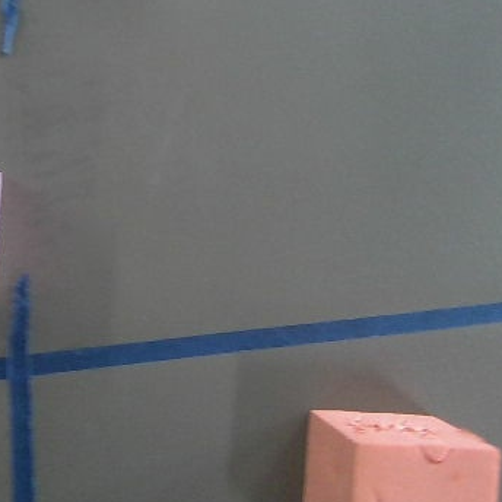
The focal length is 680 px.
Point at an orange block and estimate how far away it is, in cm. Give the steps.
Position in the image: (385, 472)
Edge pixels: (305, 472), (499, 472)
Apparent span = 499 − 305 = 194 px
True span ≈ 8.6 cm
Depth = focal length × true span ÷ apparent span = 680 × 8.6 ÷ 194 = 30.1 cm
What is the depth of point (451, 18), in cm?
36.6
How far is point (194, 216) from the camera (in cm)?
33.0
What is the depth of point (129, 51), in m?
0.339
